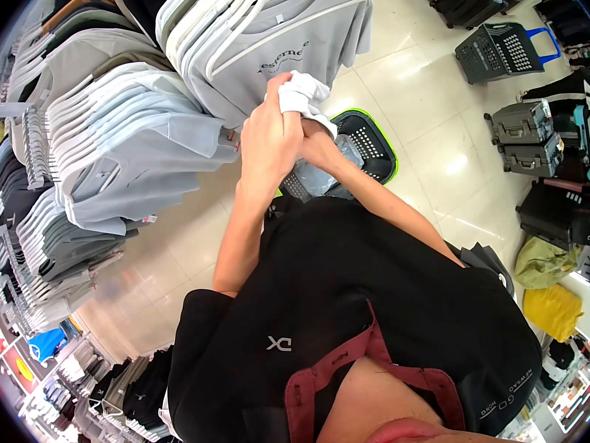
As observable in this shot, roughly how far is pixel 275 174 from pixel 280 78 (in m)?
0.117

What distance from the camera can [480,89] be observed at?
52.14 inches

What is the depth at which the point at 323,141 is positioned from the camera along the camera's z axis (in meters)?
0.351

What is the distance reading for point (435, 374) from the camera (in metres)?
0.117

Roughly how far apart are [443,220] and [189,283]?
85.21 inches

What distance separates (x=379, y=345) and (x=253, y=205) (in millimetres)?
203

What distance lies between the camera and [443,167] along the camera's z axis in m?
1.464

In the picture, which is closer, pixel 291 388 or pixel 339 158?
pixel 291 388

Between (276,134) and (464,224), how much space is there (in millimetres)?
2016

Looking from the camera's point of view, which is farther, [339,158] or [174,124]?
[174,124]

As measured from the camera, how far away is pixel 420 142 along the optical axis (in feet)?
4.601

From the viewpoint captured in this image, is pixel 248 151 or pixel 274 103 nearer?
pixel 274 103

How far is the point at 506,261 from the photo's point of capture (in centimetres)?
174.3

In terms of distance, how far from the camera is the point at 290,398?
125 millimetres

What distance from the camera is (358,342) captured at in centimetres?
17.3

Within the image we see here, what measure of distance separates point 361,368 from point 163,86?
2.102ft

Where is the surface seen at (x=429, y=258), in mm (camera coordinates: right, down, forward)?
(190, 53, 278)

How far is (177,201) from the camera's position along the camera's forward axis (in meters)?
1.017

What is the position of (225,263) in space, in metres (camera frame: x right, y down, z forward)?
(-0.103, 0.062, 0.322)

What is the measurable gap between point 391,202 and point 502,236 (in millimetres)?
2526

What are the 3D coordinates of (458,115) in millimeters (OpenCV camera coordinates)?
(1377, -895, 1394)

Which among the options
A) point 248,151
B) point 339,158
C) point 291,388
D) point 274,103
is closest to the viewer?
point 291,388

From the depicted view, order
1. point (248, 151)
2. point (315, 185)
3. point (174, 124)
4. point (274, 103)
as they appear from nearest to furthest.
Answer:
point (274, 103) < point (248, 151) < point (174, 124) < point (315, 185)
